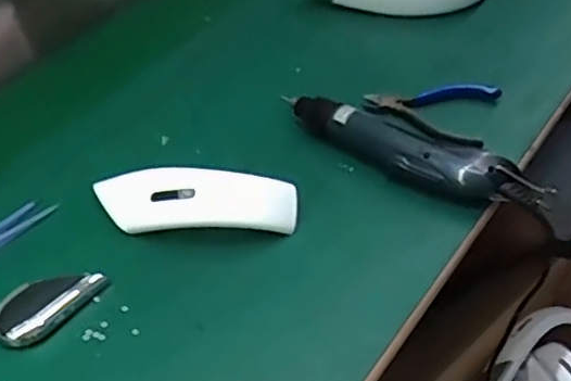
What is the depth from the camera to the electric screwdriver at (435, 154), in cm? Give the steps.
Opposite edges: (293, 100), (541, 208)
Real span across the view ≈ 22.9 cm
Span in pixels = sqrt((541 - 293)^2 + (208 - 100)^2) = 270 px
Focal length ≈ 640 px
Depth = focal length * real span / span in pixels = 640 * 22.9 / 270 = 54.3 cm
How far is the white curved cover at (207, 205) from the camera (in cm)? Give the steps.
Opposite edges: (98, 200), (297, 200)
Real span across the view ≈ 15.9 cm
Span in pixels = 297 - 98 = 199 px
Depth = focal length * real span / span in pixels = 640 * 15.9 / 199 = 51.1 cm
